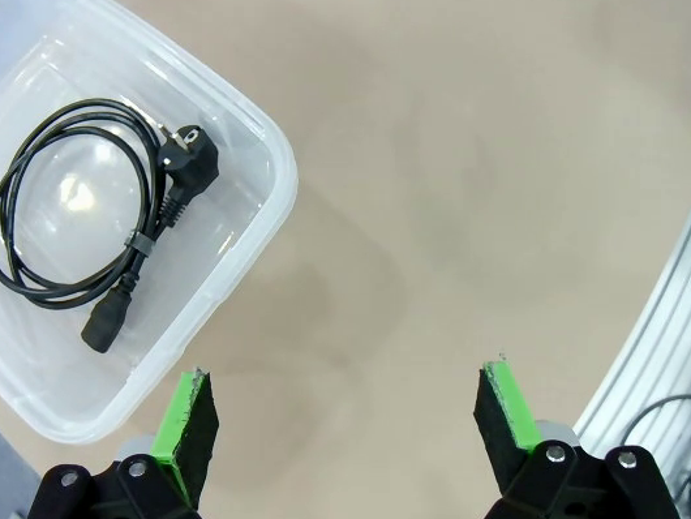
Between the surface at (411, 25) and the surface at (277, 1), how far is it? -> 0.118 m or so.
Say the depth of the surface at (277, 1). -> The surface at (277, 1) sits about 0.367 m away.
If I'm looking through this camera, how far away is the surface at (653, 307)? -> The surface at (653, 307) sits about 0.497 m away.
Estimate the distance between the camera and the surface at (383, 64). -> Roughly 0.362 m.
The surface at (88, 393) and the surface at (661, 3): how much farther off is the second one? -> The surface at (661, 3) is 0.077 m farther back.
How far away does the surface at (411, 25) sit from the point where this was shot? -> Depth: 0.369 m.
